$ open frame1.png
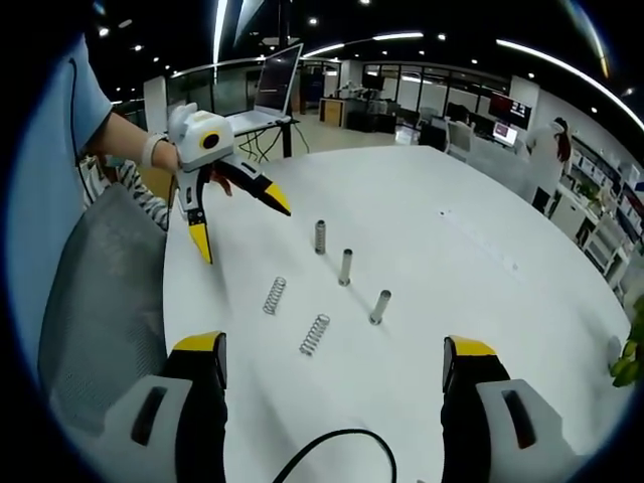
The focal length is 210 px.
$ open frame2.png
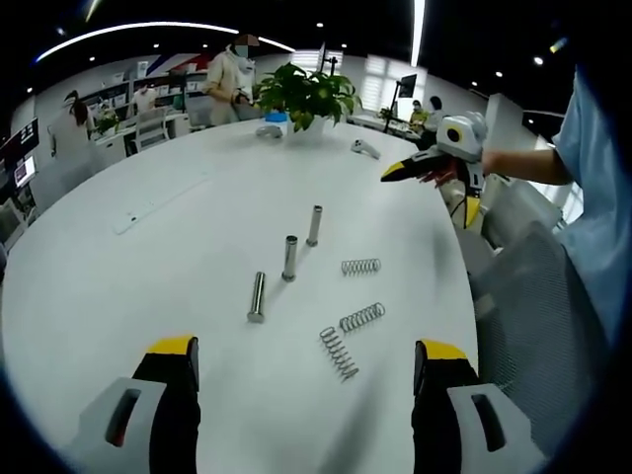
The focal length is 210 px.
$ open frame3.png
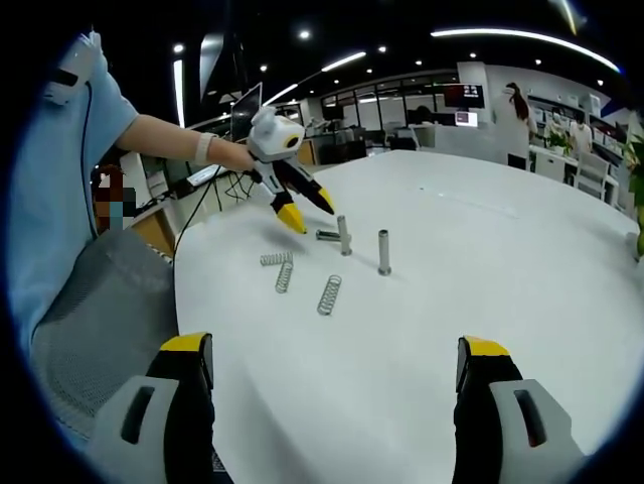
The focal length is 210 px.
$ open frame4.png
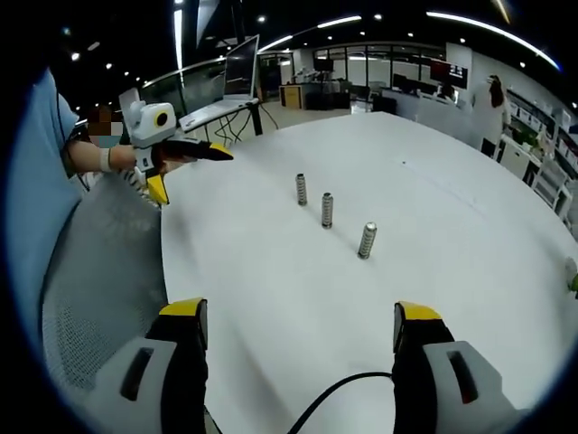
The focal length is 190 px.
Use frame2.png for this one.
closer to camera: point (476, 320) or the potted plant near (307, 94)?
point (476, 320)

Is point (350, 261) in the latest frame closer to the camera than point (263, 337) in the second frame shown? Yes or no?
no

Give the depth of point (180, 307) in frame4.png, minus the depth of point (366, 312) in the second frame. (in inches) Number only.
-5.2

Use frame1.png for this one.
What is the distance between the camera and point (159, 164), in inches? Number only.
9.0

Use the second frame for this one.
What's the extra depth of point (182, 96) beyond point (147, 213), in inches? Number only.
88.3

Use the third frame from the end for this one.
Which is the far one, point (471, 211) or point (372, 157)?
point (372, 157)

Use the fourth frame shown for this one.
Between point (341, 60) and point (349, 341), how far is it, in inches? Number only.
255.0

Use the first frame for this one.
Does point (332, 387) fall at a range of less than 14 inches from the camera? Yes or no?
yes

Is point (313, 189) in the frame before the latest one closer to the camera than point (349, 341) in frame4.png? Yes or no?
no

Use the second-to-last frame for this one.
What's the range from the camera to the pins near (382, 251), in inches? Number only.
9.6

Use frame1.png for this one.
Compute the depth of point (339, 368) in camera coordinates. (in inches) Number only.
8.1

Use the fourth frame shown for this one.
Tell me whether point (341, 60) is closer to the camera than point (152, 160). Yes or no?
no

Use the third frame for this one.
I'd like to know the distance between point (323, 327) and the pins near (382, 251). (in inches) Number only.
4.3

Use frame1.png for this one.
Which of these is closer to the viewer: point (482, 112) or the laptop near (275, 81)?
laptop near (275, 81)

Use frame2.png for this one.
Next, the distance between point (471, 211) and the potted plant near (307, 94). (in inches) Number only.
24.9

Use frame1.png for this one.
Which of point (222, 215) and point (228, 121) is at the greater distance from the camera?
point (222, 215)

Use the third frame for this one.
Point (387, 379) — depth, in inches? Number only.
5.8

